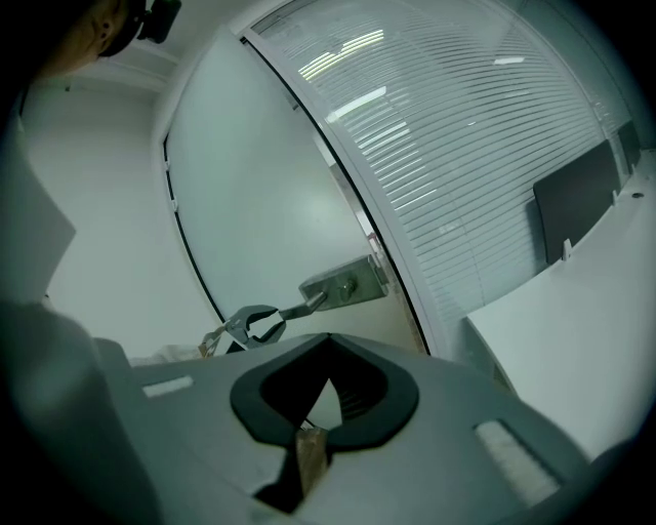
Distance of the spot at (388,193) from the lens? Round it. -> In this image, the depth of the spot at (388,193) is roughly 32 cm.
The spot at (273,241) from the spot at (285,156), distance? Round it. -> Between the spot at (273,241) and the spot at (285,156), the distance is 26 cm.
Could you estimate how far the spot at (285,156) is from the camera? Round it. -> Along the camera's viewing axis, the spot at (285,156) is 39 cm out.
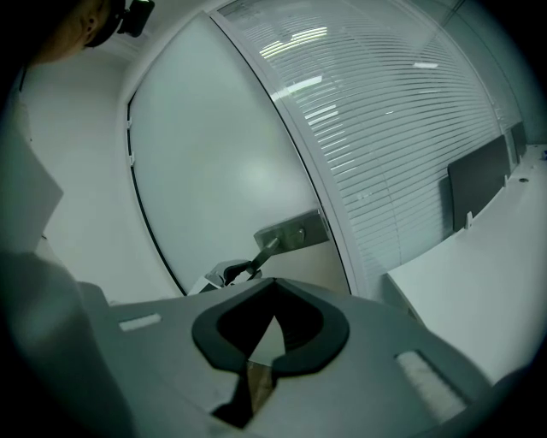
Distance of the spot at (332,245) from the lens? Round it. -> In this image, the depth of the spot at (332,245) is roughly 37 cm.
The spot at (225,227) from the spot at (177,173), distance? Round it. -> Between the spot at (225,227) and the spot at (177,173), the distance is 31 cm.
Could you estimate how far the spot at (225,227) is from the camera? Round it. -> Along the camera's viewing axis, the spot at (225,227) is 43 cm out.
